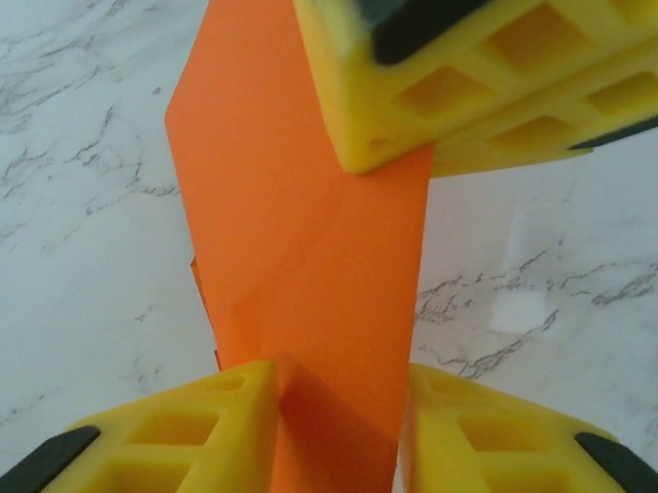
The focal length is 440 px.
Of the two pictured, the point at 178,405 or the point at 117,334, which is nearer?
the point at 178,405

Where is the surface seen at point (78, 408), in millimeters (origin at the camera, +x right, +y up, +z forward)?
(-76, -49, 134)

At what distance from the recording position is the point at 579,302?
0.397 ft

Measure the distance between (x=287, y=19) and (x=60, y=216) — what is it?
4.71 inches

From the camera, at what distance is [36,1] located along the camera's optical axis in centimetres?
23.1

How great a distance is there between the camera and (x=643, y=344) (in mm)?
114

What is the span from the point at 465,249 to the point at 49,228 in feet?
0.491

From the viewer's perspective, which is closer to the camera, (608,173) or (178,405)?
(178,405)

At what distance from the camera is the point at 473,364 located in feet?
0.391

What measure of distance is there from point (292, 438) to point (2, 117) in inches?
7.74

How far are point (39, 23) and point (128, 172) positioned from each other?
0.121m

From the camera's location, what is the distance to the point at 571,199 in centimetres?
13.4

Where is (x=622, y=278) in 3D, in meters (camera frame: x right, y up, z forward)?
(0.082, -0.009, 0.121)

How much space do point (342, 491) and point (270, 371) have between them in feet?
0.094

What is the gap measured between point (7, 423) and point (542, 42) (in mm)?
169

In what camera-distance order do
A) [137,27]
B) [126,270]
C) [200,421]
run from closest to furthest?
[200,421]
[126,270]
[137,27]

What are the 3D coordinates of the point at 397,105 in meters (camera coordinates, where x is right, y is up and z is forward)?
(0.008, 0.016, 0.052)

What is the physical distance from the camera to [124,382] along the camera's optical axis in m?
0.135

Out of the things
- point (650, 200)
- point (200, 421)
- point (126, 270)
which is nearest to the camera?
point (200, 421)

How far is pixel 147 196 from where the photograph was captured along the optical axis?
0.536 feet

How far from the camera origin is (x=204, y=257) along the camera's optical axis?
14.1 cm

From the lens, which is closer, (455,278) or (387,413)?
(387,413)

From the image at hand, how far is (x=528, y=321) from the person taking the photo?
0.398ft
